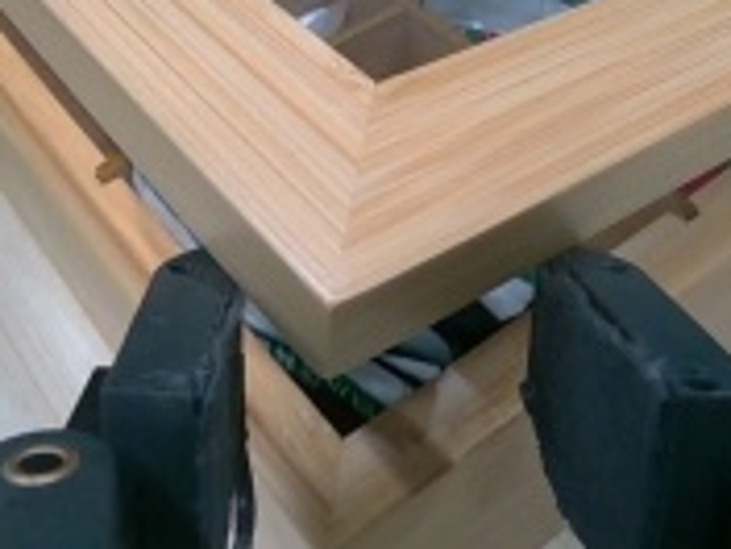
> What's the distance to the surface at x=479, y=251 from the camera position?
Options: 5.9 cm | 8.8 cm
8.8 cm
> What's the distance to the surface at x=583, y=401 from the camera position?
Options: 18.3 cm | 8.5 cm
8.5 cm
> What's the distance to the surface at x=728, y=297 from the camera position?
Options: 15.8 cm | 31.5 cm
15.8 cm
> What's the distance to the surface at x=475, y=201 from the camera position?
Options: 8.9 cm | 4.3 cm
8.9 cm
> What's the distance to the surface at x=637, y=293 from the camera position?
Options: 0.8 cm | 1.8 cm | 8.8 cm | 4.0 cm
8.8 cm
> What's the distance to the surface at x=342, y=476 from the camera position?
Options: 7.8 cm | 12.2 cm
12.2 cm
